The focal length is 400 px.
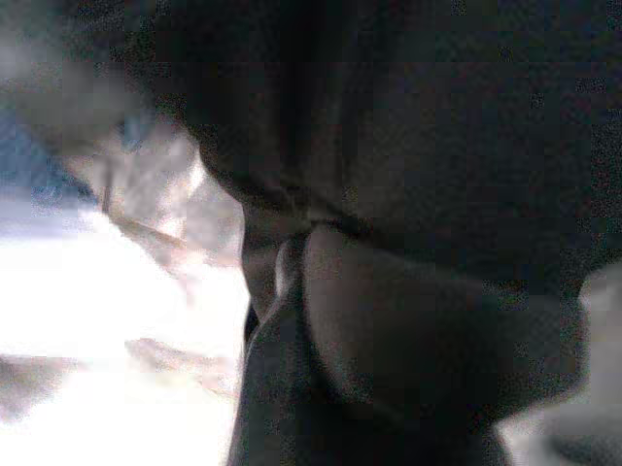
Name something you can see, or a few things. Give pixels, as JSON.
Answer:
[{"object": "black garment", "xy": [408, 145]}]

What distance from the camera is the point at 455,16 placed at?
4.5 centimetres

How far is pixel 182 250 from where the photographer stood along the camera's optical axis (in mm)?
989

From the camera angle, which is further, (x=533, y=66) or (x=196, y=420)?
(x=196, y=420)

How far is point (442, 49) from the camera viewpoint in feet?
0.152

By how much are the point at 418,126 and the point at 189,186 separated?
1.056 metres

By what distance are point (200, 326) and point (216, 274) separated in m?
0.124

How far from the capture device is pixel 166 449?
85.4 centimetres

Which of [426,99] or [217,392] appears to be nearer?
[426,99]

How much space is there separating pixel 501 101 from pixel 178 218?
105.2 centimetres

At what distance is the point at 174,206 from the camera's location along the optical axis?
3.445 feet

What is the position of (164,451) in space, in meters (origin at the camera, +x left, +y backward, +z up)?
(0.325, -0.855, -0.479)

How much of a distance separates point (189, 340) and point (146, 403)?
0.590 ft

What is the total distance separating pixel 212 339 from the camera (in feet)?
2.880

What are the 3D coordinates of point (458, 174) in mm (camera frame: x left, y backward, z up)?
(-18, -50, 7)

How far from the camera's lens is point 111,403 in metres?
0.957

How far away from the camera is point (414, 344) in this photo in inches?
2.13

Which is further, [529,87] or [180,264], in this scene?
[180,264]
